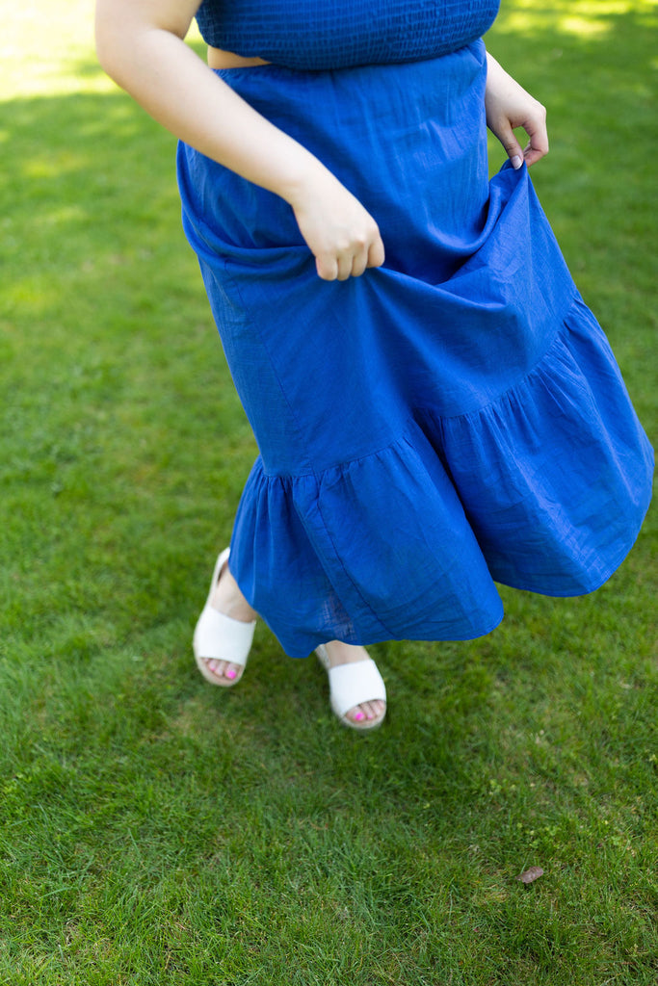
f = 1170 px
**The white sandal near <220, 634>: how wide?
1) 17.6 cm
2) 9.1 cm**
2

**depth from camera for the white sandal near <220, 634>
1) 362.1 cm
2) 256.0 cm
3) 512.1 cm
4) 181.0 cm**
4

